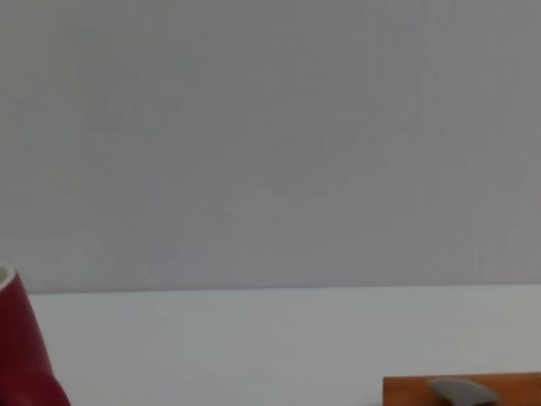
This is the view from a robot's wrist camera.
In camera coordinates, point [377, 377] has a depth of 360 millimeters.
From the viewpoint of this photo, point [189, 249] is 493 millimeters away.
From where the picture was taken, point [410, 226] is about 461 millimeters away.
